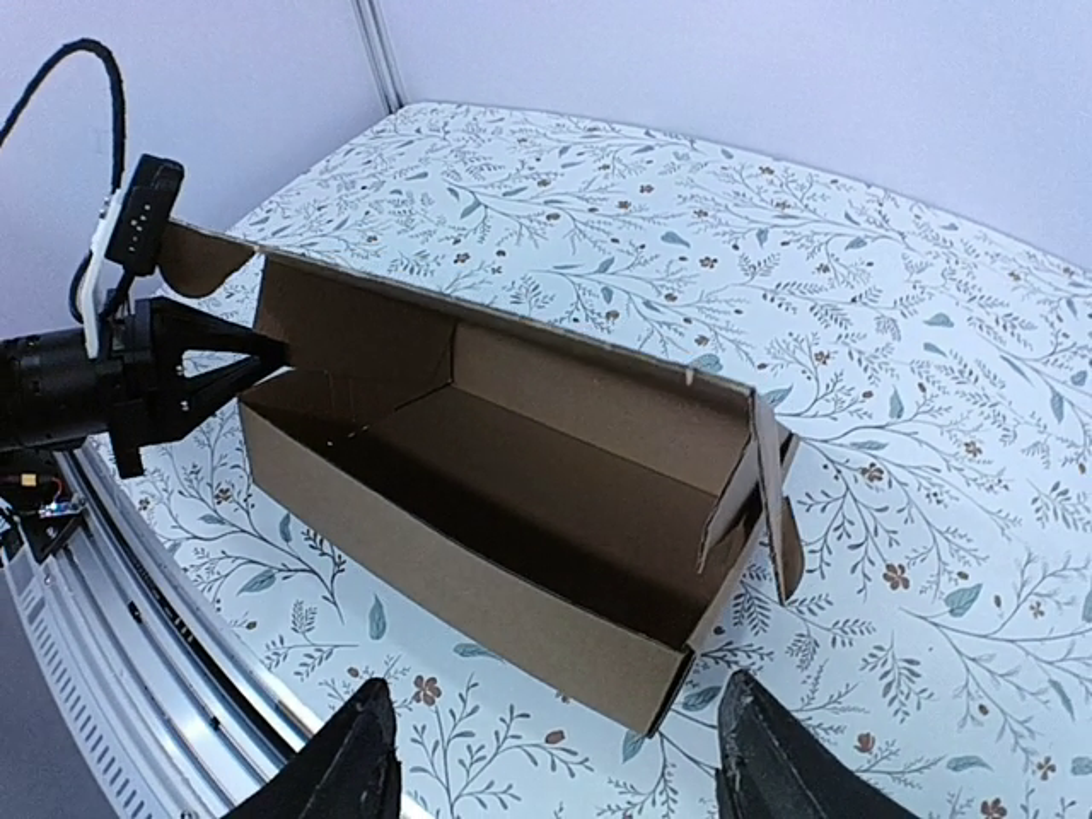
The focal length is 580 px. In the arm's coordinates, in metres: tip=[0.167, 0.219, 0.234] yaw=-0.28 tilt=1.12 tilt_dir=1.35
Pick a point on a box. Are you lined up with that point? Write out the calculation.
Box: at (555, 487)
Where the gripper would land if it went straight down: (616, 771)
Offset right in the image ≈ -0.026 m
Offset up in the image ≈ 0.174 m
Image right, in the arm's axes = (cos(yaw), sin(yaw)) = (cos(-0.28), sin(-0.28)) = (0.961, -0.276)
Image up, in the arm's axes = (-sin(yaw), cos(yaw)) = (0.276, 0.961)
Move = offset right × image right + offset up × image up = -0.026 × (0.961, -0.276) + 0.174 × (0.276, 0.961) = (0.023, 0.174) m
New position = tip + move = (0.167, 0.219) + (0.023, 0.174) = (0.190, 0.393) m
Distance to move = √(0.023² + 0.174²) = 0.176 m
Lined up (within 0.02 m)? 0.176 ≥ 0.02, so no
